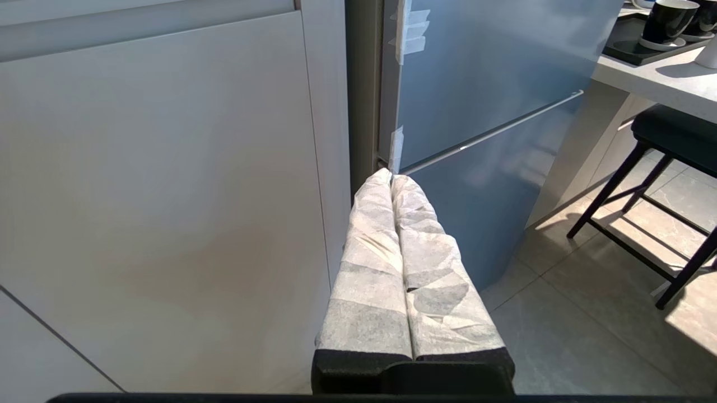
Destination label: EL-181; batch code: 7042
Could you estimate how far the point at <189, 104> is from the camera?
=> 18.9 inches
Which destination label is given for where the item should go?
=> EL-181
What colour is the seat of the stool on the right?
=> The stool's seat is black.
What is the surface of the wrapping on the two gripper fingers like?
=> The wrapping is wrinkled and creased, with overlapping strips.
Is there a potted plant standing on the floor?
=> No, there is no potted plant on the floor.
